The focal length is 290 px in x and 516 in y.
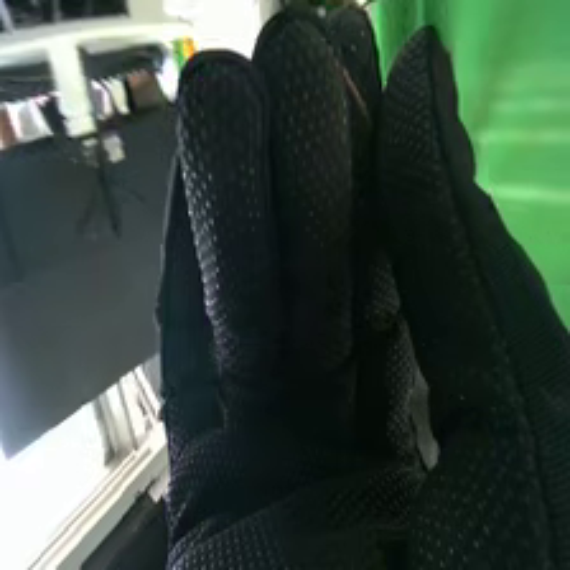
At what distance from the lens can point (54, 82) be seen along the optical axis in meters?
0.58

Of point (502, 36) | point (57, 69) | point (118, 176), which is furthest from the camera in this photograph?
point (502, 36)

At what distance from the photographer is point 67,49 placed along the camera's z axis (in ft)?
1.73

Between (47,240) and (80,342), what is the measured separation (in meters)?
0.14

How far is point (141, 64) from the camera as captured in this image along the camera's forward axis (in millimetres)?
724

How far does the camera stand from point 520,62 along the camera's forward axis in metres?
1.10

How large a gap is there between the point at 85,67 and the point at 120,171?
16.1cm

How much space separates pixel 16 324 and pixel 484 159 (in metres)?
1.61

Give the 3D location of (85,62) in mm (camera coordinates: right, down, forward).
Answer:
(-402, -246, 565)

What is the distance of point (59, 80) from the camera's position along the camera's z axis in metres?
0.53

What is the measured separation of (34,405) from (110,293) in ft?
0.64

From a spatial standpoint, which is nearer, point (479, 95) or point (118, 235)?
point (118, 235)

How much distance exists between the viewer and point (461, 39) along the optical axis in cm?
121.0

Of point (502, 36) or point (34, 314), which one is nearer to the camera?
point (34, 314)

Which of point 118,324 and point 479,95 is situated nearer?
point 118,324

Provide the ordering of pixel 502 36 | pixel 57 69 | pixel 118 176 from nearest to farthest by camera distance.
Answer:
pixel 57 69, pixel 118 176, pixel 502 36

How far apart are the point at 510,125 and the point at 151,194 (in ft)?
4.46

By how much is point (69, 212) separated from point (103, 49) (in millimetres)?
214

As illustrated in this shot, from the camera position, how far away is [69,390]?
65.3 cm

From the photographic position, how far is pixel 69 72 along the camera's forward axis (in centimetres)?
53.6

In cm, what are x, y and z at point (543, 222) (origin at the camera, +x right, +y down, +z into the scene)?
(104.5, -13.9, 116.6)

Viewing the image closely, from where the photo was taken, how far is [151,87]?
2.597 ft

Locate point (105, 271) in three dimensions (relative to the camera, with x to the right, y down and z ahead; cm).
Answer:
(-44.0, -1.6, 68.9)
